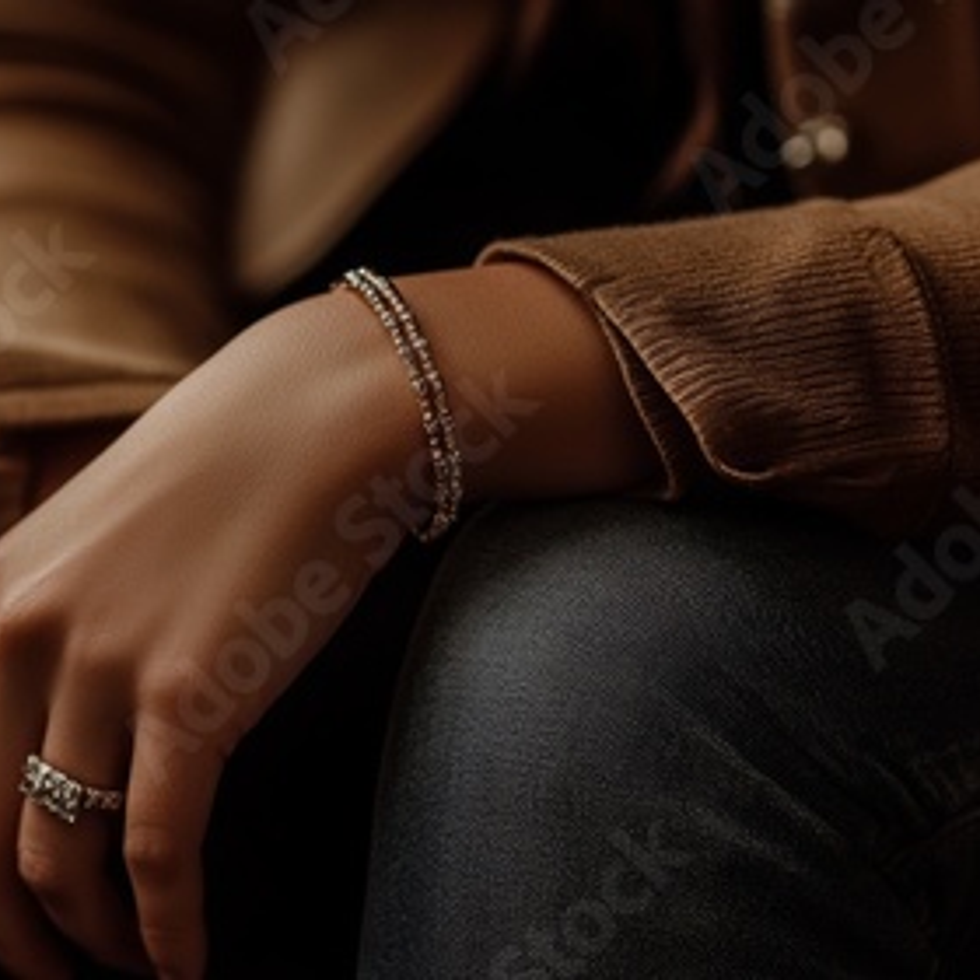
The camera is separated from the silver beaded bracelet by 66.6 cm.
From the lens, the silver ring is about 66.6 cm away.
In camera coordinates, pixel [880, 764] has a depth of 63.3 cm.
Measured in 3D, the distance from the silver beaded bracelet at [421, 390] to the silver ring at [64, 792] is 11.3 cm.
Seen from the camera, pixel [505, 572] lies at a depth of 65.9 cm.
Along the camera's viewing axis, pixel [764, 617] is 64.2 cm out.
